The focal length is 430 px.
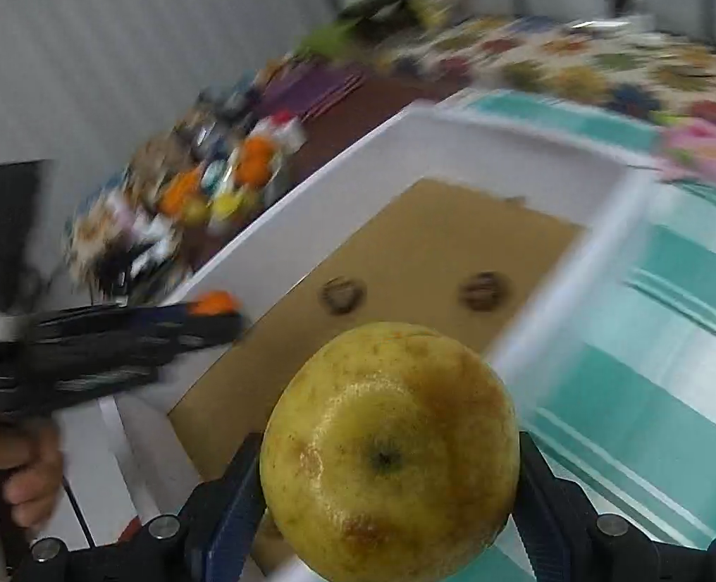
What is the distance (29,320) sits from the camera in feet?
0.61

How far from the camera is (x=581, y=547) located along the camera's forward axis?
2.43 inches

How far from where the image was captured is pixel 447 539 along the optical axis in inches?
3.05

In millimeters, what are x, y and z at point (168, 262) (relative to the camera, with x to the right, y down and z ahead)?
(-341, -56, 731)

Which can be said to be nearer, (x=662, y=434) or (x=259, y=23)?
(x=662, y=434)

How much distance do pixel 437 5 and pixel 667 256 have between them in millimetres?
1288

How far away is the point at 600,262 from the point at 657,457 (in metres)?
0.15

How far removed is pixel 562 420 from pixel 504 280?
14.8cm

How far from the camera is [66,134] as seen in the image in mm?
2214

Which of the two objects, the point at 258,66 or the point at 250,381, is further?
the point at 258,66

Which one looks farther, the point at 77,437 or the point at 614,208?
the point at 77,437

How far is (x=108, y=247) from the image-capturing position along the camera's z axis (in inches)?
37.35

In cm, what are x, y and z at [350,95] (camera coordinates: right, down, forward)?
(-2.5, -52.4, 108.1)

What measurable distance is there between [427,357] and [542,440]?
0.25 metres

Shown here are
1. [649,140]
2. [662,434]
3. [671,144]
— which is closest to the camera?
[662,434]

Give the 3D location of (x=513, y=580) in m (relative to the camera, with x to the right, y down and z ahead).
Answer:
(0.100, 0.189, 0.226)

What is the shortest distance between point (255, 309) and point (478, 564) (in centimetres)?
34.0

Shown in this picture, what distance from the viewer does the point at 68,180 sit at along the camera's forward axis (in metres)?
2.35

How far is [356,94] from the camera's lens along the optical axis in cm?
106.9

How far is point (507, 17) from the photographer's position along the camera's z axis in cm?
118.2

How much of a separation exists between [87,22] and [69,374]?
293.7 centimetres

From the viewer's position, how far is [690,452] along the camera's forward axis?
22.6cm

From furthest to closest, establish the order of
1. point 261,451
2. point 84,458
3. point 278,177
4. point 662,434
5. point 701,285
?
1. point 84,458
2. point 278,177
3. point 701,285
4. point 662,434
5. point 261,451
